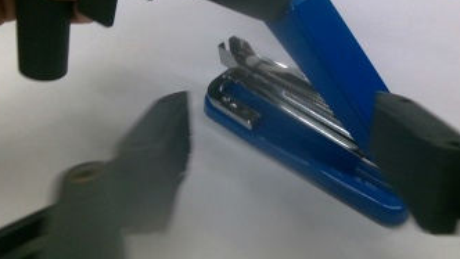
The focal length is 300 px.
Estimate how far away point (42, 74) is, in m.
0.162
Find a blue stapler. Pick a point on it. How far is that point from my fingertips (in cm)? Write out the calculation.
Where the fingertips would meet: pixel (276, 110), depth ≈ 11.2 cm
Blue stapler: pixel (299, 110), depth ≈ 15.9 cm
Ahead = object depth - fingertip depth = 15.9 - 11.2 = 4.7 cm
Right of the fingertips ≈ 1.6 cm
Down from the fingertips ≈ 0.3 cm
Straight-line distance = √(ahead² + right² + down²) = √(4.7² + 1.6² + 0.3²) = 5.0 cm
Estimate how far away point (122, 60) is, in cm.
25.9
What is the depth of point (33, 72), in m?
0.161
